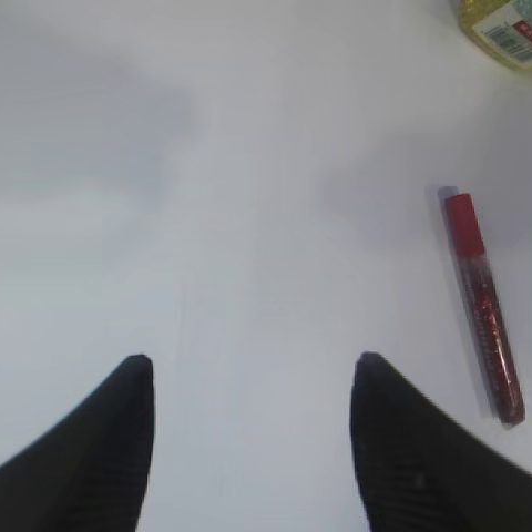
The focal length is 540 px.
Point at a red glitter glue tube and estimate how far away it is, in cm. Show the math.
Position in the image: (481, 296)
Opposite edges: (456, 195), (513, 425)
Apparent size = √((513 - 456)² + (425 - 195)²) = 237 px
True size ≈ 12.5 cm
Depth = focal length · true size / apparent size = 540 · 12.5 / 237 = 28.5 cm
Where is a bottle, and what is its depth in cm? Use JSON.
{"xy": [528, 33], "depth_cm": 25.8}
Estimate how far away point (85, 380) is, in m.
0.27
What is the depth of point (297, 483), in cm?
28.7
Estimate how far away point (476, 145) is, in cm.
29.3
